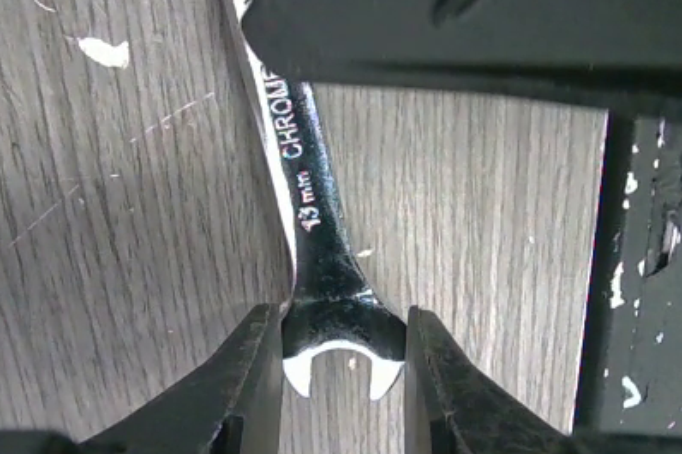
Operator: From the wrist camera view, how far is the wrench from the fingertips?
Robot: 0.6 cm
